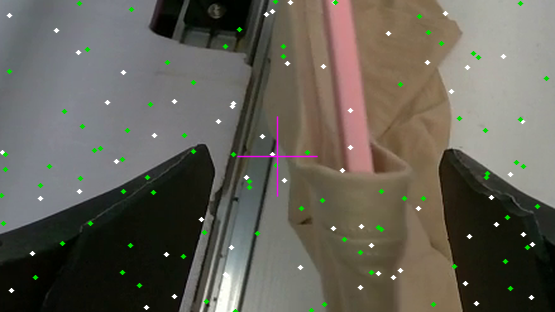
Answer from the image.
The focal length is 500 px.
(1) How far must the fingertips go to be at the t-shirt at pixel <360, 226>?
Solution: roughly 2.8 centimetres
